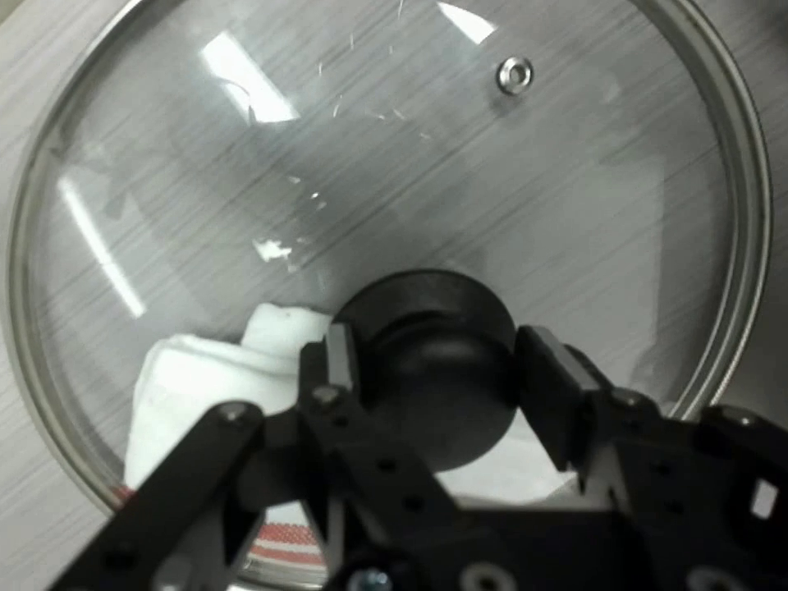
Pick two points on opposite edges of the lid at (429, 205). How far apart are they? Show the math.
Physical size ≈ 24.3 cm
Endpoints: (6, 273), (762, 153)
Size in the image = sqrt((762 - 6)^2 + (273 - 153)^2) = 765 px
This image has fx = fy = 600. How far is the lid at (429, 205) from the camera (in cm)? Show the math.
Depth = focal length * physical size / size in the image = 600 * 24.3 / 765 = 19.1 cm
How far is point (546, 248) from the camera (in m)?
0.205
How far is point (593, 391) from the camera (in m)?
0.128
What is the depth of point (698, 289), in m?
0.214
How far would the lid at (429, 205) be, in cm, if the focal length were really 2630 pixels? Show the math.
Depth = focal length * physical size / size in the image = 2630 * 24.3 / 765 = 83.5 cm
